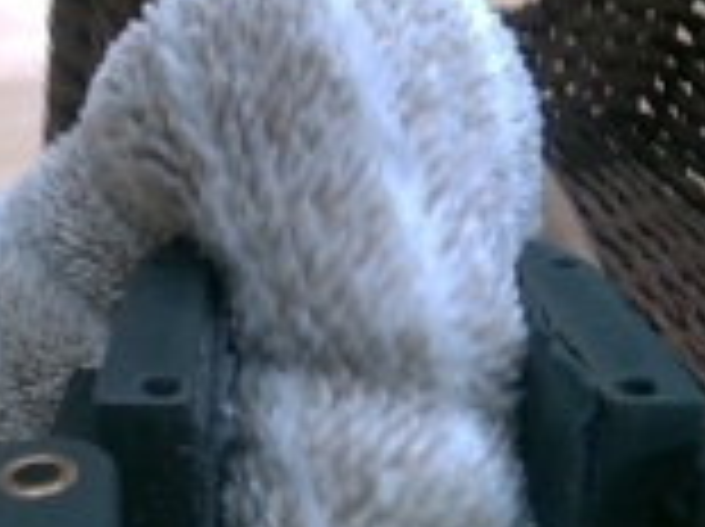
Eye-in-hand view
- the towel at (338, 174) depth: 90 mm
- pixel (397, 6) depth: 94 mm
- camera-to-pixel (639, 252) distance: 347 mm
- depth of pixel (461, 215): 92 mm
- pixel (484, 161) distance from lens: 95 mm
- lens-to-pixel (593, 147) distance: 384 mm
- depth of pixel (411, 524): 84 mm
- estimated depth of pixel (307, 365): 88 mm
